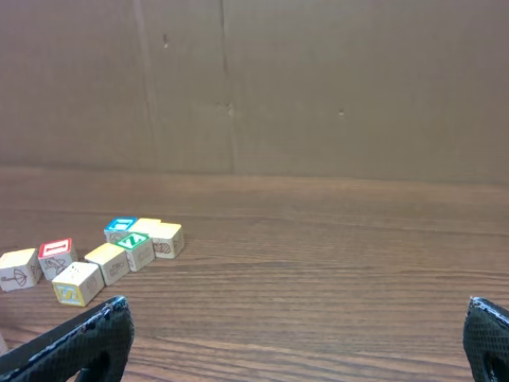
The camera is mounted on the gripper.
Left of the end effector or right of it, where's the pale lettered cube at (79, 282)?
Left
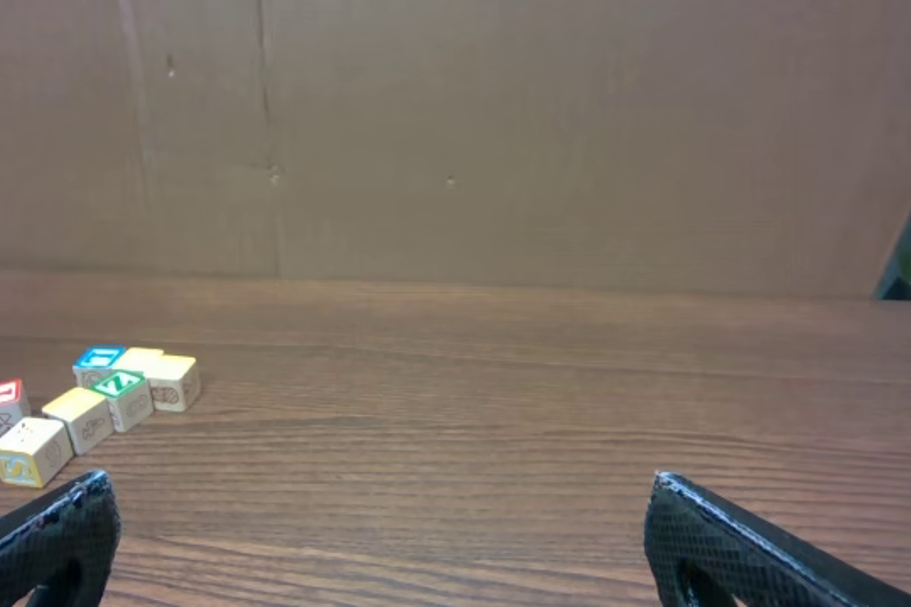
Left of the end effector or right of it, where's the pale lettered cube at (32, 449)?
Left
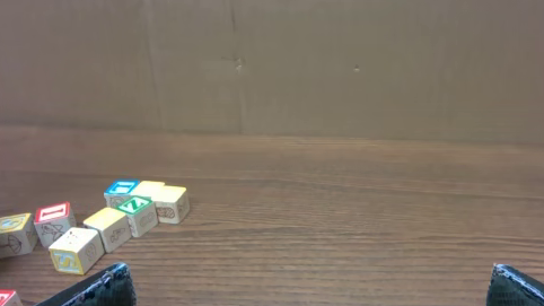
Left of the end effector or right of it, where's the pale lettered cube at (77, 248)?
Left
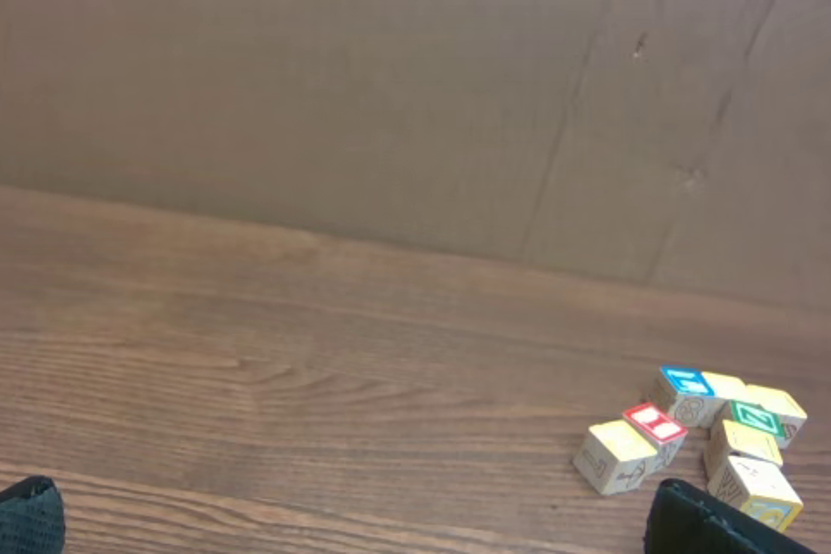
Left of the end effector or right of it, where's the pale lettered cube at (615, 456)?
Right
